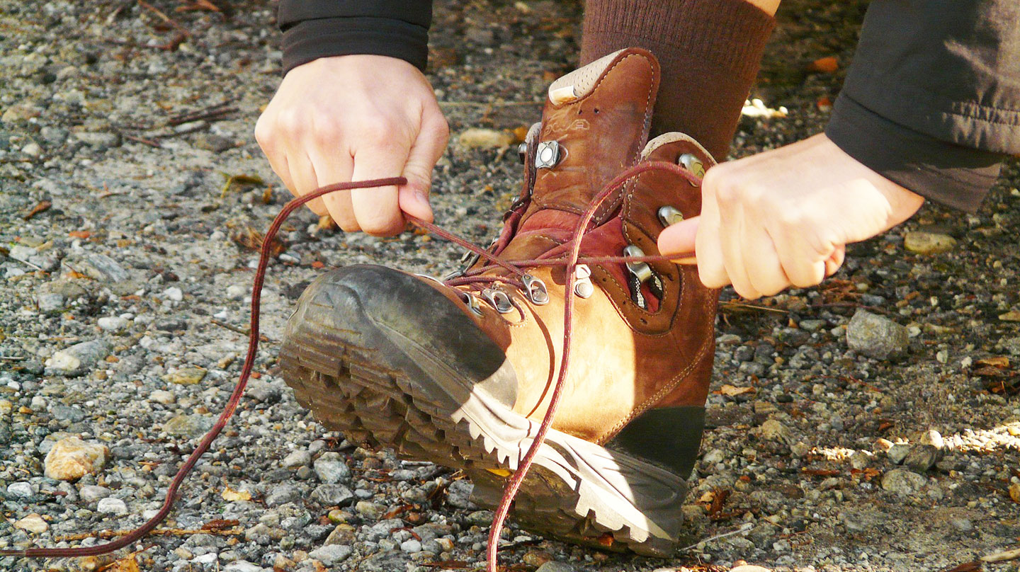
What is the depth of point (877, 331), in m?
3.44
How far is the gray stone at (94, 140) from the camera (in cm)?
373.1
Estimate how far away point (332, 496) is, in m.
3.28
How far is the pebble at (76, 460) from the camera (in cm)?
328.0
